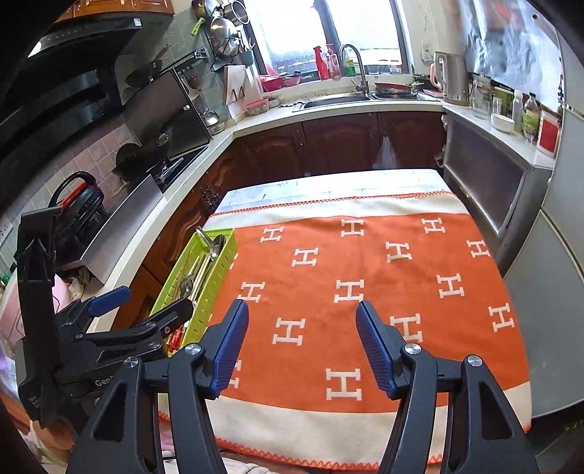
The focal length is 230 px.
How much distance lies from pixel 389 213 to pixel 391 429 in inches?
16.06

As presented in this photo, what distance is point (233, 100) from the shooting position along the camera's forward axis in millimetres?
1042

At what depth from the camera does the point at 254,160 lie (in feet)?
3.653

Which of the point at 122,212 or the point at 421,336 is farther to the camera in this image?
the point at 122,212

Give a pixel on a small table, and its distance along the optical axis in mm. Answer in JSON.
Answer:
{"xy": [327, 190], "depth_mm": 578}

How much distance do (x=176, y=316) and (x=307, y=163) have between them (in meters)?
1.101

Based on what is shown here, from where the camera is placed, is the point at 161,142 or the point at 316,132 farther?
the point at 316,132

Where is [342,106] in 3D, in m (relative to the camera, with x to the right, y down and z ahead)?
(0.189, -0.674, 0.880)

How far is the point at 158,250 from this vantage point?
536mm

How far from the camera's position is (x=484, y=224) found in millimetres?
667

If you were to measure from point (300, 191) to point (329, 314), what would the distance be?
0.375m

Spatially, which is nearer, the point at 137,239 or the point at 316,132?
the point at 137,239

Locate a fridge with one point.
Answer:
[561,255]

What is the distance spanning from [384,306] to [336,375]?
0.411 ft

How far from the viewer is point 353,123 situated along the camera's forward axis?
0.931 meters

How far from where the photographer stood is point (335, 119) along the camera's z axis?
0.925 metres

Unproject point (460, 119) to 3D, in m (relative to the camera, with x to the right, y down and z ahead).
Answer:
(0.677, -0.563, 0.651)

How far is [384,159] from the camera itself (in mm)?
1011

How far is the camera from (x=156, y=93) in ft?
2.294
